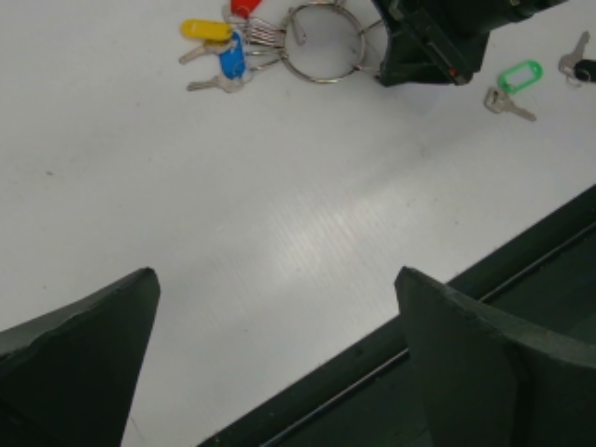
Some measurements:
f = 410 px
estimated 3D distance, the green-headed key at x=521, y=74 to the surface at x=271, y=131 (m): 0.255
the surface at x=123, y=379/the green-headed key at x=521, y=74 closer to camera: surface at x=123, y=379
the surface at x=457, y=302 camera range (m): 0.107
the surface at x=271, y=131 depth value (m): 0.377
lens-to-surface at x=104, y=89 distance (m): 0.367
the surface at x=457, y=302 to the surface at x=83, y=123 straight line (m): 0.366
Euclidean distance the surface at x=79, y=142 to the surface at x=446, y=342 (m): 0.362
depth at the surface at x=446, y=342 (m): 0.106
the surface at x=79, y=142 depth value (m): 0.359
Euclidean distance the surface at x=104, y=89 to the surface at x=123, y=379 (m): 0.331
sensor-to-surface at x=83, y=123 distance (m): 0.361
